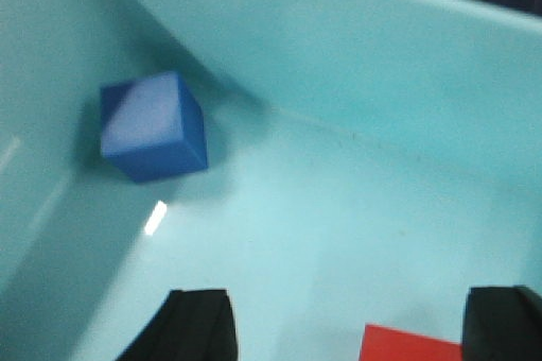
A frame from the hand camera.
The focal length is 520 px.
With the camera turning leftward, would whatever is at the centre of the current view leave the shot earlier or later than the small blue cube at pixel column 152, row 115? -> Earlier.
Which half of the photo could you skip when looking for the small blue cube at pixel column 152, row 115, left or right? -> Right.
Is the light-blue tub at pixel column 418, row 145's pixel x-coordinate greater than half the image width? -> Yes.
